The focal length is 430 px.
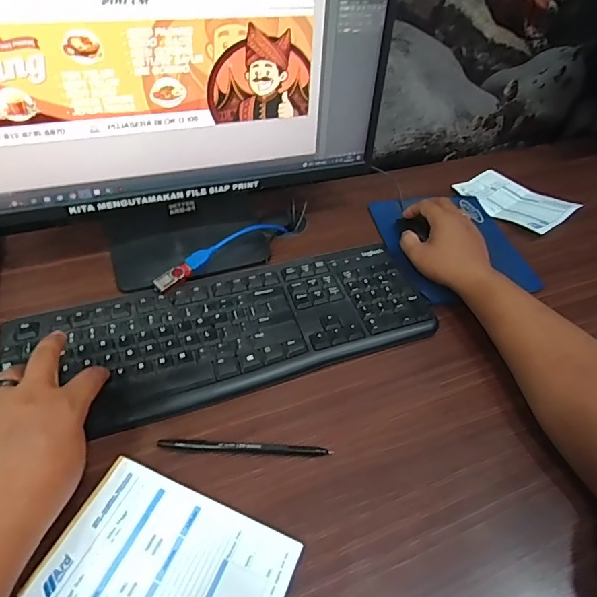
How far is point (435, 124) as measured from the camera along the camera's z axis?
0.72 m

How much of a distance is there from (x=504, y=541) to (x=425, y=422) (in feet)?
0.36

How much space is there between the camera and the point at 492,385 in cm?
44.0

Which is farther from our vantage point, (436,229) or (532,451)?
(436,229)

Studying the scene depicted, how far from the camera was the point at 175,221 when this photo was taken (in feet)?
1.88

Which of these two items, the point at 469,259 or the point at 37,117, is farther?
the point at 469,259

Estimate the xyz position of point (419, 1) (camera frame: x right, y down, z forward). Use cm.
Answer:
(16.6, -40.8, 56.6)

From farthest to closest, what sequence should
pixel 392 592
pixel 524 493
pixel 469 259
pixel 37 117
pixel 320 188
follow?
pixel 320 188 → pixel 469 259 → pixel 37 117 → pixel 524 493 → pixel 392 592

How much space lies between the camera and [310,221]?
2.248 feet

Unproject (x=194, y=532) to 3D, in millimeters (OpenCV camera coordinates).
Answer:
(-79, 177, 340)

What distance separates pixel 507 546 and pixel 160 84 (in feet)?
1.69

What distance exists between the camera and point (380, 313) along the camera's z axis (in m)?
0.48

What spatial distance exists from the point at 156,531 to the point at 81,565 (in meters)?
0.05

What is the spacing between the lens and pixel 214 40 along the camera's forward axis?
0.41 m

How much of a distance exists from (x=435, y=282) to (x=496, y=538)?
0.27 meters

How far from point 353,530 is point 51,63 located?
1.554ft

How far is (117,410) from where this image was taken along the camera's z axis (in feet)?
1.28

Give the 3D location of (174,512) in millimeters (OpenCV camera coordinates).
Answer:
(-97, 167, 350)

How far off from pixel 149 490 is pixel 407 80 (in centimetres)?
63.1

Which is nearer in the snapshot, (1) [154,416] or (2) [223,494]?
(2) [223,494]

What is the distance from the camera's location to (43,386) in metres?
0.33

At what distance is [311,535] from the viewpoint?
0.34 metres

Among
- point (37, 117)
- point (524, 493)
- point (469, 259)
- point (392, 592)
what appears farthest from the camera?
point (469, 259)
